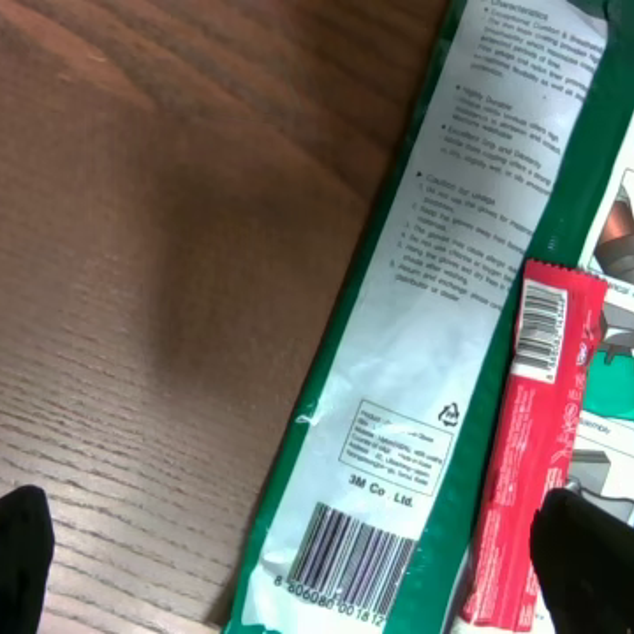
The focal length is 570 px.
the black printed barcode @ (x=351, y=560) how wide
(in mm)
36 millimetres

